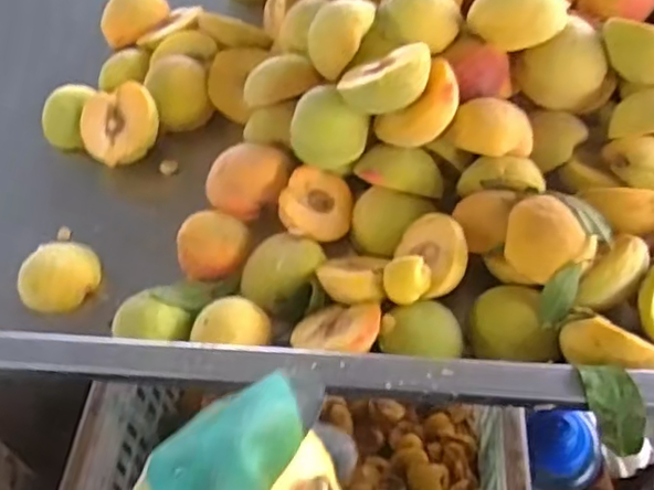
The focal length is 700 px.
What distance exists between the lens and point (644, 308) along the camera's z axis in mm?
425

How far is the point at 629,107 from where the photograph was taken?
0.50m

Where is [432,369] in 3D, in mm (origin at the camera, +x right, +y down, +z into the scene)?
(60, 71, 395)

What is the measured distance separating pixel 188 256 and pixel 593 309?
27.9cm

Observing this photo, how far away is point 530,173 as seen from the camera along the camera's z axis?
487 millimetres

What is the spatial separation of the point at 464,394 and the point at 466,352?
0.07m

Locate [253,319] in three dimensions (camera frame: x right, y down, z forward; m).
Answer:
(-0.048, 0.049, 0.461)

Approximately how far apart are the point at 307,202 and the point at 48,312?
202mm

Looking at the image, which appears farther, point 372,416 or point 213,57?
point 372,416

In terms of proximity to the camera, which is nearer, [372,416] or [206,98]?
[206,98]

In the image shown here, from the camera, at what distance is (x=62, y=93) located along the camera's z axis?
60.2cm

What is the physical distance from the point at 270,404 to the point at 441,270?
225 mm

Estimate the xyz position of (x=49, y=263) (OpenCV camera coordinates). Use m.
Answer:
(-0.199, 0.013, 0.505)

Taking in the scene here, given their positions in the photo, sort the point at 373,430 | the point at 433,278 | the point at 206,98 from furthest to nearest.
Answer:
the point at 373,430 → the point at 206,98 → the point at 433,278

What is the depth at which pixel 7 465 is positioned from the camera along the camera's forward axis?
746mm

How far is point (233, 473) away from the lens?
8.81 inches

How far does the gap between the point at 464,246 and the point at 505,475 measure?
0.20 meters

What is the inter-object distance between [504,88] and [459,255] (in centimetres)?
16.1

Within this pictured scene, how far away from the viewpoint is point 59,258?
506mm

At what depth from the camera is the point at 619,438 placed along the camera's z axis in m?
0.38

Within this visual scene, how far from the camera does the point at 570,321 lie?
0.43 metres

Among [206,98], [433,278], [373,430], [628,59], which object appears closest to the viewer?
[433,278]

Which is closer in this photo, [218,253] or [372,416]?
[218,253]
